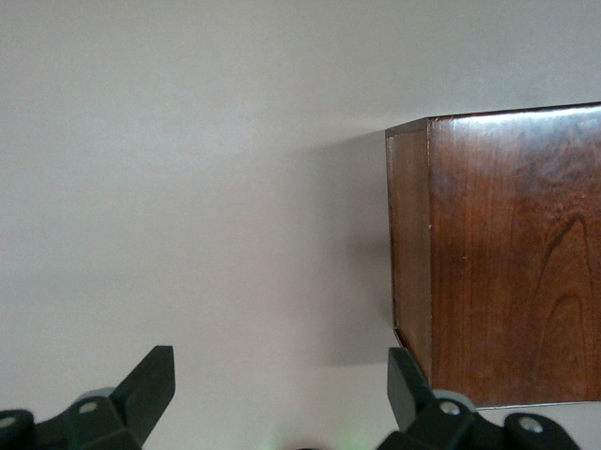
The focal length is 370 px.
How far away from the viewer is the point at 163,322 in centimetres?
65.0

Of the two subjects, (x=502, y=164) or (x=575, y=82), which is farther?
(x=575, y=82)

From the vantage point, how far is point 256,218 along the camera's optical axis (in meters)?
0.611

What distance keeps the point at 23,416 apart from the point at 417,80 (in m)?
0.600

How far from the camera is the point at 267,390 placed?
67.3 cm

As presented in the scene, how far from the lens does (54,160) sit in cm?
59.8

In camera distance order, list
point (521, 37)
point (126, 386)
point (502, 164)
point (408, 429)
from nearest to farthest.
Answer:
point (408, 429)
point (126, 386)
point (502, 164)
point (521, 37)

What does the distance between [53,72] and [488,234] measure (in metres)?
0.673

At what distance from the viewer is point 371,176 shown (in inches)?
23.34

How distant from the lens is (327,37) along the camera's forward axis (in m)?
0.554

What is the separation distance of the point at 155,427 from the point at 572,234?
75.2 cm

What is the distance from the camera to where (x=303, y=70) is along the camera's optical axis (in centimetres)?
56.4

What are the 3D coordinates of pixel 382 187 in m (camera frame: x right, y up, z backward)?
(0.130, 0.069, -0.596)

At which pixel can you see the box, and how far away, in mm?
(507, 253), 394 mm

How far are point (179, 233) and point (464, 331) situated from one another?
457 mm

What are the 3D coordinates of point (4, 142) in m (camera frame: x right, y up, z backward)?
(-0.492, 0.143, -0.593)

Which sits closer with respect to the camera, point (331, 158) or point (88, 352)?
point (331, 158)

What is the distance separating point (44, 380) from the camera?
677 mm
